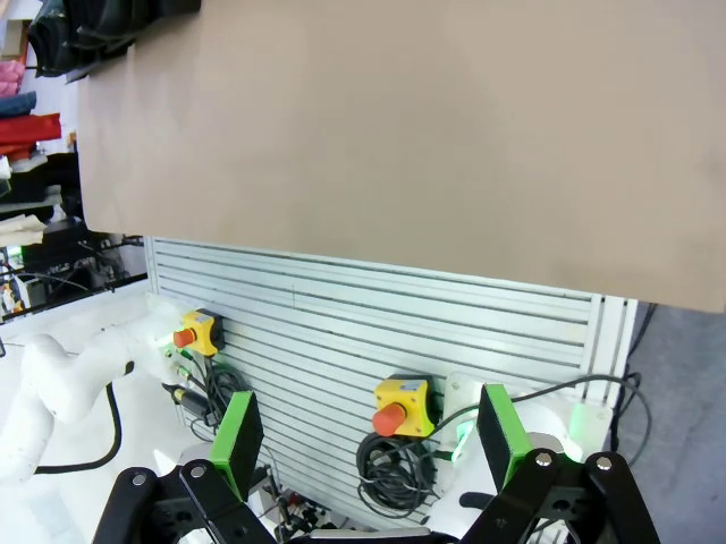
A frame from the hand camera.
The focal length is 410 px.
1. If I'm looking through this camera, how far away is the surface at (48, 120)?
1.441 meters.
2. How far does the surface at (670, 218) lie from the point of view of this shot?
0.273 meters.
3. Work out how much farther the surface at (18, 232) lies from the camera than the surface at (505, 520) does.
1.333 meters.
4. Give me the range from the camera to the surface at (465, 321).
0.548 meters.
5. What distance is the surface at (16, 272) from the camera at?
2.104 meters.
6. How far is the surface at (453, 49) from where the picture was taken?
0.336 meters.
7. Not the pixel distance, the real one: how far is the surface at (18, 232) from the surface at (16, 272)?
1.062 meters.
